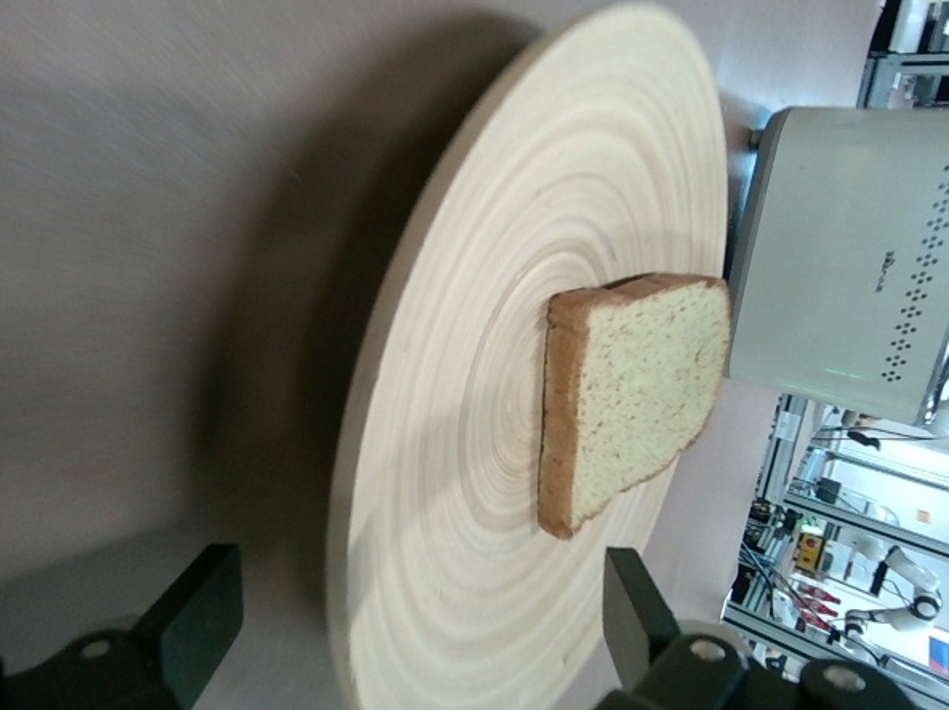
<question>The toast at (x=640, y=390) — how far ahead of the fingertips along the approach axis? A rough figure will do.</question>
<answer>12 cm</answer>
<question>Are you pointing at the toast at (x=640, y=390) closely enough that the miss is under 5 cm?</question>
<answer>No</answer>
